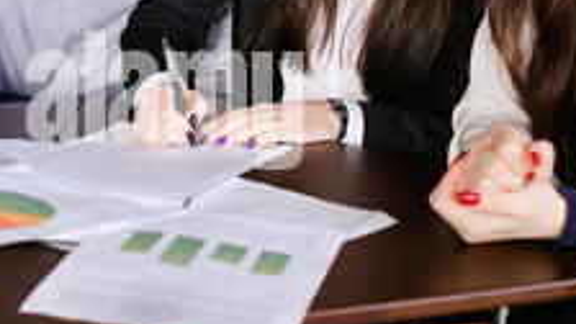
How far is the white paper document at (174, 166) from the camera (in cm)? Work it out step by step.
Endpoints: (29, 164), (287, 148)
Actual size ≈ 30.5 cm
Size in the image = √((287 − 29)² + (164 − 148)²) = 258 px
Focal length ≈ 1260 px
Distance = focal length × actual size ÷ size in the image = 1260 × 30.5 ÷ 258 = 149.0 cm
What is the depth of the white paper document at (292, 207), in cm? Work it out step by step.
Endpoints: (208, 192), (389, 227)
Actual size ≈ 19.9 cm
Size in the image = √((389 − 208)² + (227 − 192)²) = 184 px
Distance = focal length × actual size ÷ size in the image = 1260 × 19.9 ÷ 184 = 136.3 cm
